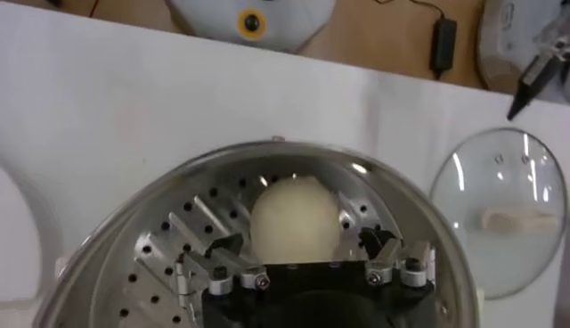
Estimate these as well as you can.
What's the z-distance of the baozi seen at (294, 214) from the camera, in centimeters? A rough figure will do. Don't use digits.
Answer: twenty-one centimetres
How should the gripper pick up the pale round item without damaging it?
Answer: Close the jaws gently around its sides, since it looks soft and could be squashed.
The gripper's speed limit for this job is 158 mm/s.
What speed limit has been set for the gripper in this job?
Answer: The gripper's speed limit is 158 mm/s.
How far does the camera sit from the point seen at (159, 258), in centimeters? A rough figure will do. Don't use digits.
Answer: twenty-three centimetres
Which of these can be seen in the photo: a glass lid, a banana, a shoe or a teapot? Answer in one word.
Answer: Lid
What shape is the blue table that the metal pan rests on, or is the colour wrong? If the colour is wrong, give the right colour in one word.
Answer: White
